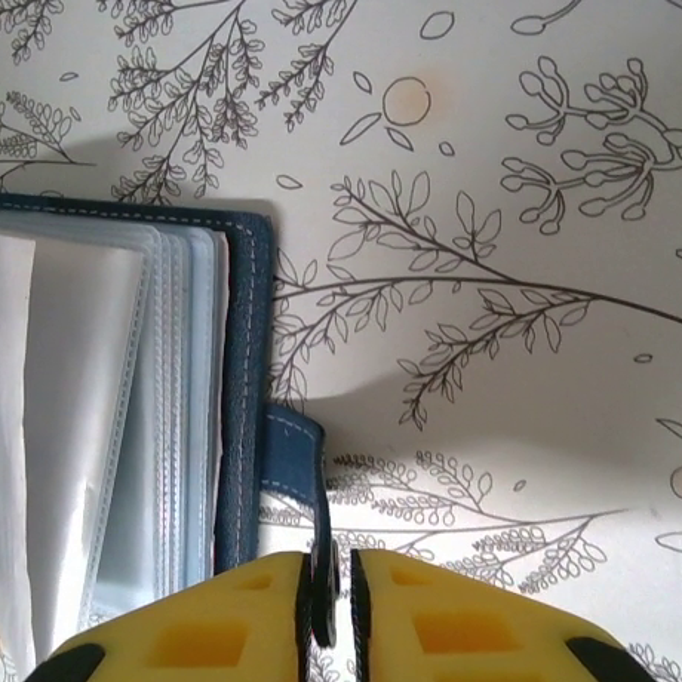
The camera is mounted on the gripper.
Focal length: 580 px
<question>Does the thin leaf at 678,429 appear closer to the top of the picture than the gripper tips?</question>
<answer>yes</answer>
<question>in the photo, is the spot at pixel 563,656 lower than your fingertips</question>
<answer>yes</answer>
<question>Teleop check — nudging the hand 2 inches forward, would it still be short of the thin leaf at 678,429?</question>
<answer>no</answer>
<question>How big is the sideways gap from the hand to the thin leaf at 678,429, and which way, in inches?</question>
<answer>right: 2.5 inches</answer>
